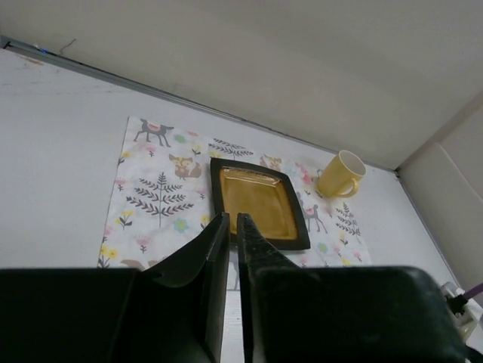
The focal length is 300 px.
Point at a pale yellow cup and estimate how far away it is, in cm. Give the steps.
Location: (343, 174)
Edge pixels: (329, 197), (356, 156)
Apparent span = √((356 − 329)² + (197 − 156)²) = 49 px
Physical span ≈ 11.8 cm
Depth = focal length × physical span / apparent span = 300 × 11.8 / 49 = 72.2 cm
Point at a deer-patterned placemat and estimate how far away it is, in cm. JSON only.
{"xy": [161, 204], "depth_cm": 50.3}
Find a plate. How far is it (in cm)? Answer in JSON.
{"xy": [260, 192], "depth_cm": 62.6}
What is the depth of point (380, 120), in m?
0.87
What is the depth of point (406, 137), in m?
0.94
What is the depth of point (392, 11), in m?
0.64
